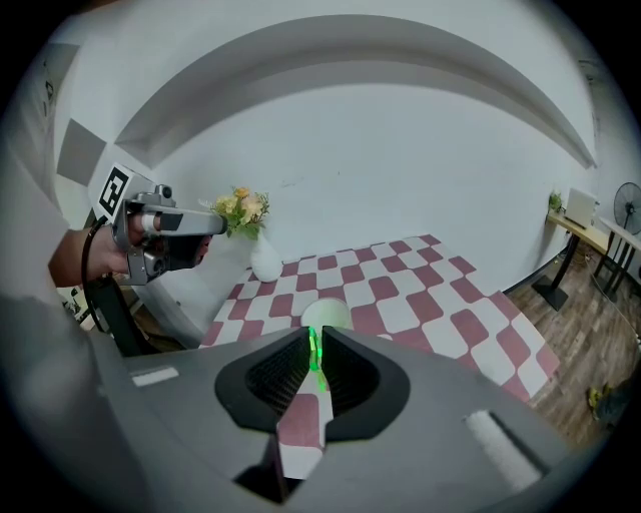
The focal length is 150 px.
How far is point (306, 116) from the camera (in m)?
0.37
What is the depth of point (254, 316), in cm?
38.4
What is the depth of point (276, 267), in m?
0.50
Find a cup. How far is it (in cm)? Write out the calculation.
Location: (327, 314)
Endpoints: (300, 322), (349, 310)
Size in the image = sqrt((349 - 300)^2 + (322 - 310)^2) = 50 px
Actual size ≈ 11.8 cm
Depth = focal length * actual size / size in the image = 150 * 11.8 / 50 = 35.4 cm
